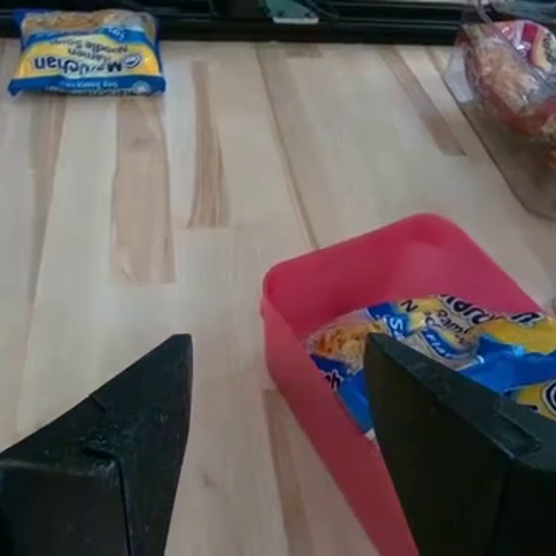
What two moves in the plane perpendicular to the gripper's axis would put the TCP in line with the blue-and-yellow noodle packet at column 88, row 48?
The gripper should go 151mm to the left and 91mm up.

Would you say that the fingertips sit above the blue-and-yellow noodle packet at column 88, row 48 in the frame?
No.

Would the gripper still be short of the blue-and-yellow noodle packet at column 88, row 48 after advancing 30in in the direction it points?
No

